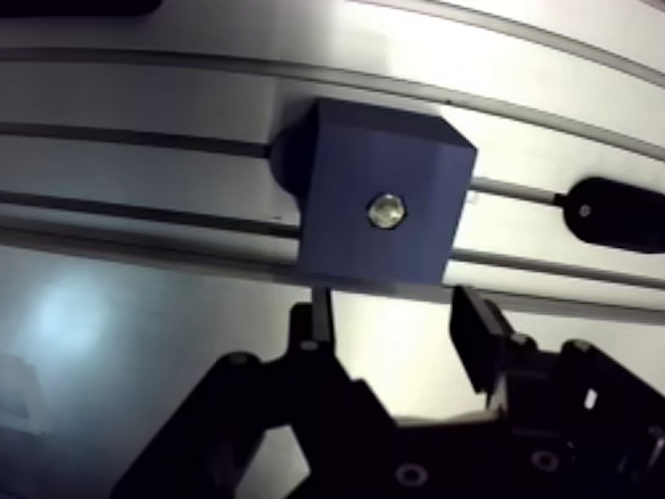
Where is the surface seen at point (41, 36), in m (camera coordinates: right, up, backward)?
(-0.173, 0.130, -0.251)

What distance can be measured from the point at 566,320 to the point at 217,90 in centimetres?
28.5

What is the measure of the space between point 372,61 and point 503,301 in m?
0.184

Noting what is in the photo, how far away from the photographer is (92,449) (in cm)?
39.7

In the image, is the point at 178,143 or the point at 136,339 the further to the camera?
the point at 136,339

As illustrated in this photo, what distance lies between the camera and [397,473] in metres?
0.081

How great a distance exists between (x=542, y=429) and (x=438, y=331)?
0.845ft

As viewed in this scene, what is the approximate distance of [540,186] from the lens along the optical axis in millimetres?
308

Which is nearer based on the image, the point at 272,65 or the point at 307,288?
the point at 272,65

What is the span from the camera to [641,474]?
0.303 ft

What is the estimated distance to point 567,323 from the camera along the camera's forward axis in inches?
13.61

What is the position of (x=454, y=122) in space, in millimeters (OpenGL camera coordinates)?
(73, 75, -290)

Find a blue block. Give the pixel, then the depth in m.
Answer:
(381, 199), 0.236 m

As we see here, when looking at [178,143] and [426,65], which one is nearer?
[426,65]

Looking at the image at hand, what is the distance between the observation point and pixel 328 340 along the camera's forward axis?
0.454 feet

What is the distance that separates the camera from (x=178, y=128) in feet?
0.934

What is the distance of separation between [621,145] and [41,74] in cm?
37.8

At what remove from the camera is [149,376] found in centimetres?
35.6
